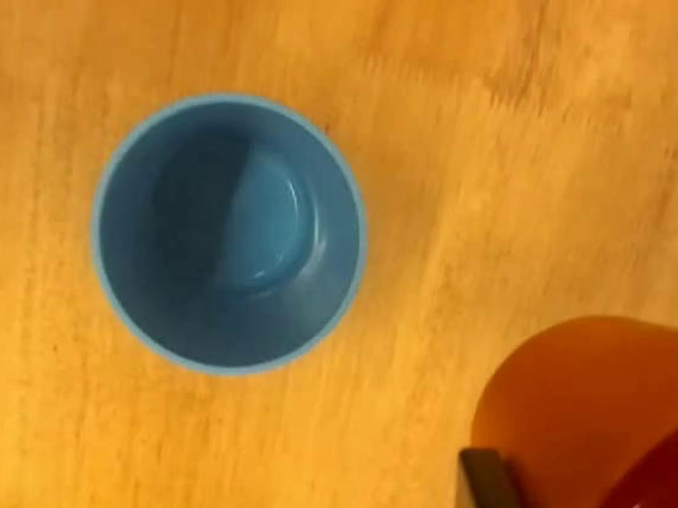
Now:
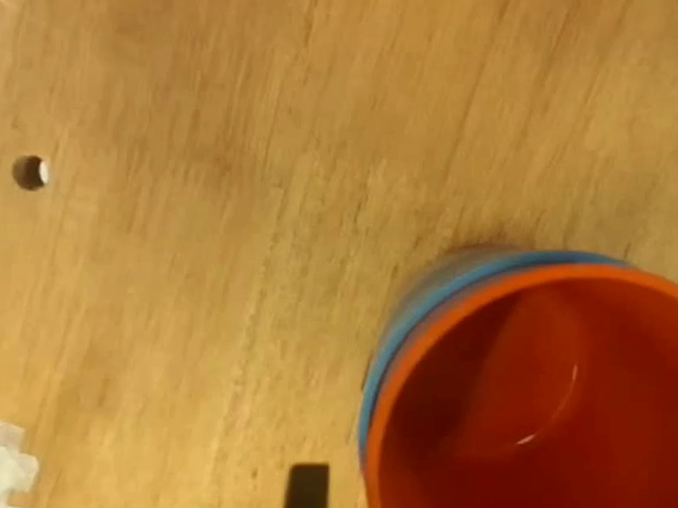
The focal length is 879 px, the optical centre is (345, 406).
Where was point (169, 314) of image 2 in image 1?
out of view
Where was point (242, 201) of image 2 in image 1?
[7, 116]
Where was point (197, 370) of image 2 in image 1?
out of view
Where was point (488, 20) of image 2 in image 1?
out of view
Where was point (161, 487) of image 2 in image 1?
out of view
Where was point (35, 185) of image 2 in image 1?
out of view
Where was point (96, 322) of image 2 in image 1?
out of view
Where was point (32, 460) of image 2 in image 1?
out of view
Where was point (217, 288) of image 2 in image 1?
out of view
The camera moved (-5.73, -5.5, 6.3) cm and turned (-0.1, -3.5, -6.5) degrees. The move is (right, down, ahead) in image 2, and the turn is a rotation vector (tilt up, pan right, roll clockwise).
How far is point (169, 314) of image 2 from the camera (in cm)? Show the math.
Match in image 1: out of view, so can't triangulate
Estimated depth ≈ 25.9 cm
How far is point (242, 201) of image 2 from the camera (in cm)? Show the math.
Match in image 1: (7, 116)
Lens distortion: small
With the camera's turn undone = (7, 116) rotated by (0.1, 3.5, 6.5) degrees = (101, 87)
Disparity in x = 101 − 242 = -141 px
Pixels from centre = 101 − 345 = -244 px
Depth = (focal length × move right − pixels from centre × move ahead) / disparity = (879 × (-5.73) − (-244) × 6.3) / (-141) = (-5036.67 − (-1537.2)) / (-141) = -3499.47 / (-141) = 24.8 cm
